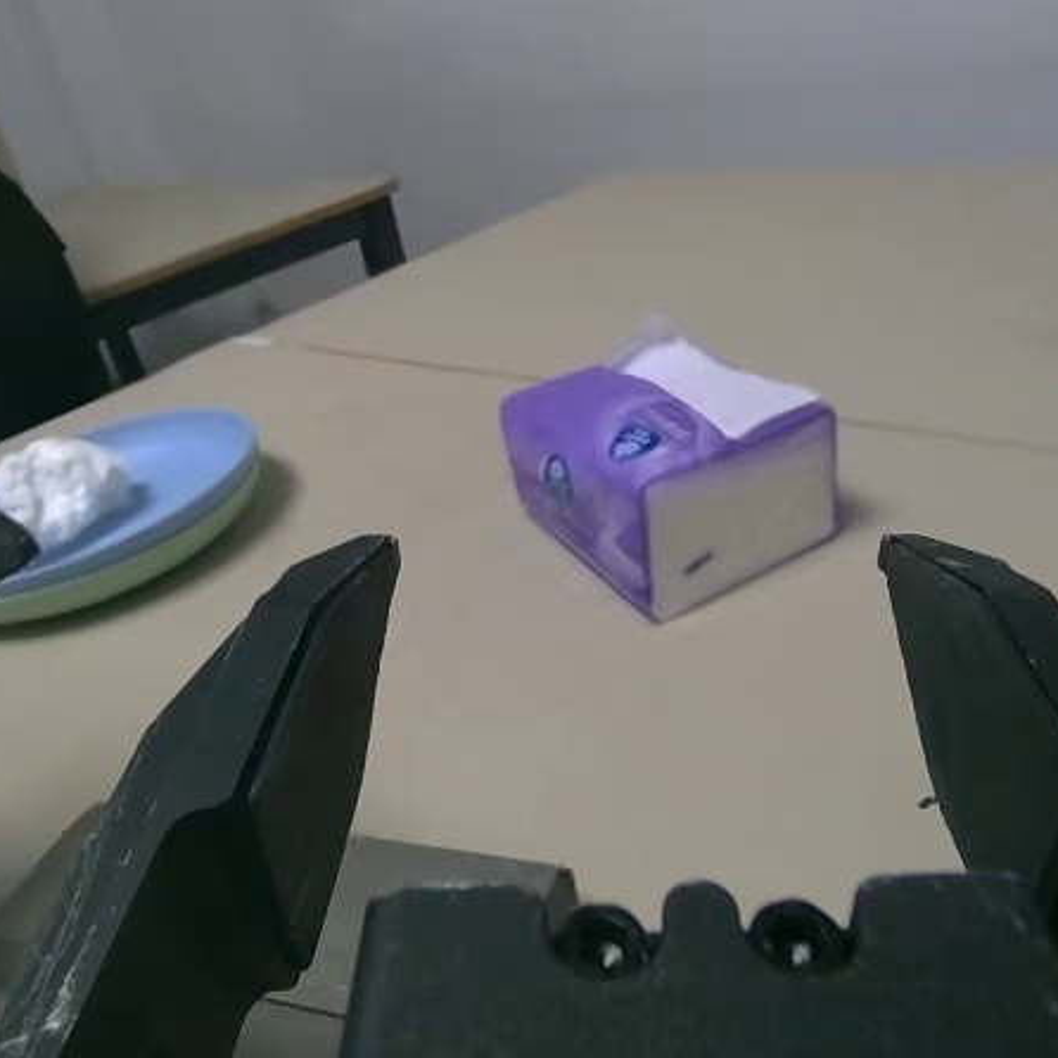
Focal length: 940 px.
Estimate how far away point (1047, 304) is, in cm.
57.9
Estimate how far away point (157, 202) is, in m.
1.71
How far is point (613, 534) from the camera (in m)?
0.36
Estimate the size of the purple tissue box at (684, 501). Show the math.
Physical span ≈ 14.0 cm
Edge pixels: (515, 475), (837, 525)
Apparent span = √((837 - 515)² + (525 - 475)²) = 326 px
